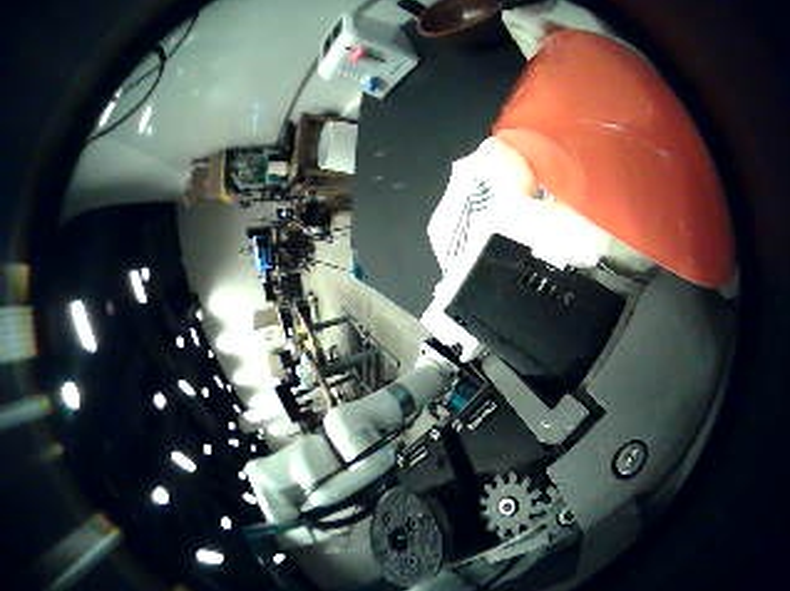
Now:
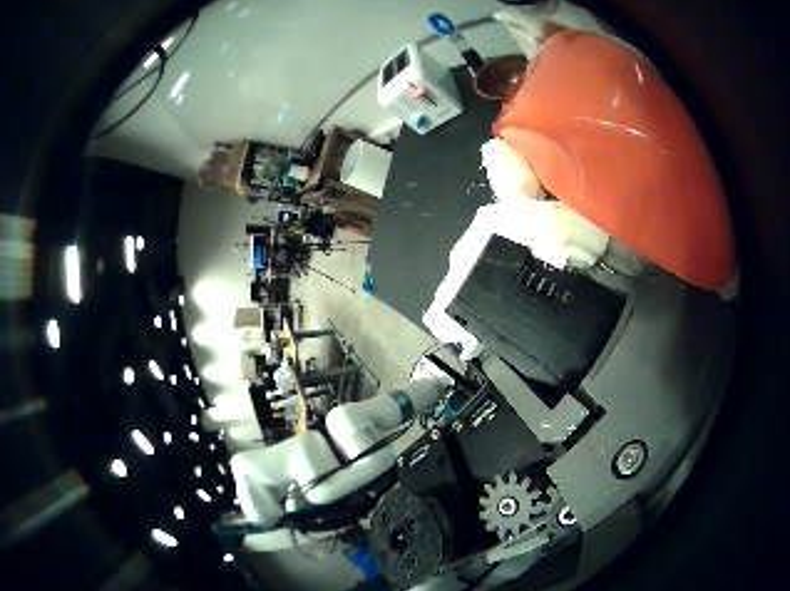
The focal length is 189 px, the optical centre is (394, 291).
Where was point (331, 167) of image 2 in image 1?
[307, 155]
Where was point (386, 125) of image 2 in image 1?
[353, 99]
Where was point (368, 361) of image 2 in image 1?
[386, 342]
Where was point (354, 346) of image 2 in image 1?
[370, 330]
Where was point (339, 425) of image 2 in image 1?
[335, 429]
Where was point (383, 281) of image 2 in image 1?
[370, 268]
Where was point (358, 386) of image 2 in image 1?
[380, 367]
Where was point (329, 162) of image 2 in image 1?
[303, 151]
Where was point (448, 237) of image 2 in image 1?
[425, 208]
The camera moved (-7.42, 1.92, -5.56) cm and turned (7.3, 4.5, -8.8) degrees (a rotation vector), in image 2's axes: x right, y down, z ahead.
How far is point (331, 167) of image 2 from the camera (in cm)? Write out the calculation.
Match in image 1: (307, 155)
Lens distortion: too large to triangulate
Depth ≈ 103.3 cm
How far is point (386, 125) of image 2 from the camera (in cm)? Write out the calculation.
Match in image 1: (353, 99)
Lens distortion: too large to triangulate
Depth ≈ 91.3 cm
